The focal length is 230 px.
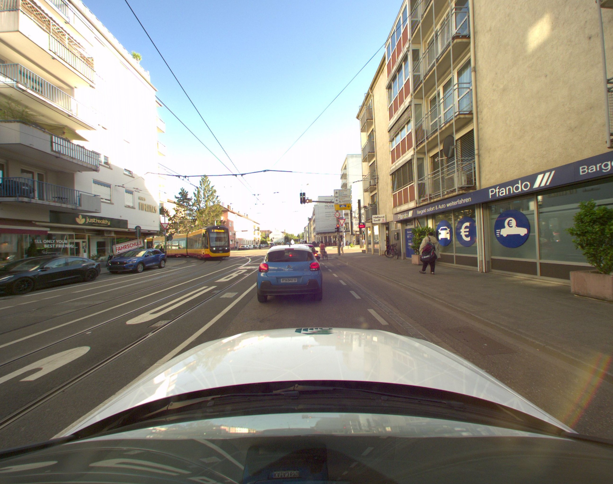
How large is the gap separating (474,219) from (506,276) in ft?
7.93

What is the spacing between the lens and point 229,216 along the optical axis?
70726mm

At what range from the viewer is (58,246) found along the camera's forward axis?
14735mm

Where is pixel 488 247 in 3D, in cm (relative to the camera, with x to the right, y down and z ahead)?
(630, 24, 813)

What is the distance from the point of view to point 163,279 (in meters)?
10.9

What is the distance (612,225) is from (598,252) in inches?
22.3

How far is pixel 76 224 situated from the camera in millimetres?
15375

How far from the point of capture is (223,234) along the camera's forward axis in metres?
23.5

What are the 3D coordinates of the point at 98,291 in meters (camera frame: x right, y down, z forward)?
(-7.79, 1.85, 8.43)

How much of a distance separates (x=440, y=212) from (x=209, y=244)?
64.8 feet

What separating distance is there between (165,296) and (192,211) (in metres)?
58.8

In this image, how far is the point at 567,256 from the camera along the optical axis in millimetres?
5791

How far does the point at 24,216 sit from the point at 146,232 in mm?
9892

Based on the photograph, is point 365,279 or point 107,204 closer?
point 365,279

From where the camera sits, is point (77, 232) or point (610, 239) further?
point (77, 232)

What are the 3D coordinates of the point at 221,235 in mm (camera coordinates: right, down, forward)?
(-9093, -560, 23359)

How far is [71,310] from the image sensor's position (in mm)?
5878

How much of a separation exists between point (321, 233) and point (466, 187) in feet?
204

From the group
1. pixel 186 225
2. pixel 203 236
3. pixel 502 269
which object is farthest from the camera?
pixel 186 225

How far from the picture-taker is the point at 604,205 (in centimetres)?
492

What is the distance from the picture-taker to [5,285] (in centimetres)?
867

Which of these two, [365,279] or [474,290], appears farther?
[365,279]

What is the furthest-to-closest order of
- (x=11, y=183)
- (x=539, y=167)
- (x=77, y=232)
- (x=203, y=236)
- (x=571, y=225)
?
(x=203, y=236) → (x=77, y=232) → (x=11, y=183) → (x=539, y=167) → (x=571, y=225)
